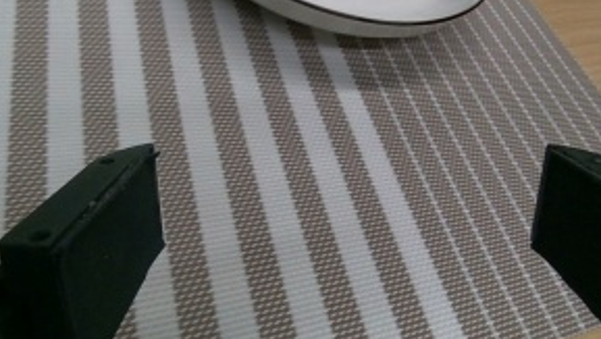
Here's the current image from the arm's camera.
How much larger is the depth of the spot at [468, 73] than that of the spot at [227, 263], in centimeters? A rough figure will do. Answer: 8 cm
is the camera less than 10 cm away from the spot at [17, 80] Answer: no
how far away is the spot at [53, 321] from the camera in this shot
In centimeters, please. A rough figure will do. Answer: 6 cm
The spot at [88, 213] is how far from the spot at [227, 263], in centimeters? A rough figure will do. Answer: 8 cm
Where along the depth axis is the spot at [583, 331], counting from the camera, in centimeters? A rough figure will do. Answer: 17 cm
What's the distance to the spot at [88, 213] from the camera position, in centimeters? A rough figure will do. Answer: 7 cm
